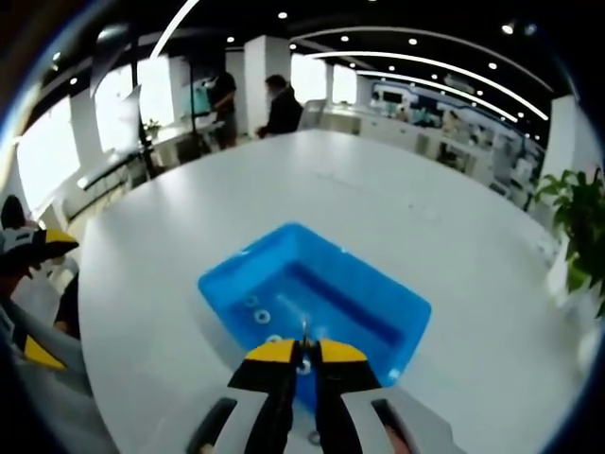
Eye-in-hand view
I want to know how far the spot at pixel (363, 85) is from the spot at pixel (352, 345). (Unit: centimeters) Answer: Approximately 658.9 cm
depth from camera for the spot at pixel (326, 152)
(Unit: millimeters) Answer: Approximately 625 mm
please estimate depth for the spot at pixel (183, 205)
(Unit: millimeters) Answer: Approximately 361 mm
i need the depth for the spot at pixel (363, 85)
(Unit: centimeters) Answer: Approximately 445.6 cm
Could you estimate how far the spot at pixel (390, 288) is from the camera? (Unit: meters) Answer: Approximately 0.162 m
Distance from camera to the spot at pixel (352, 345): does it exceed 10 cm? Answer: Yep
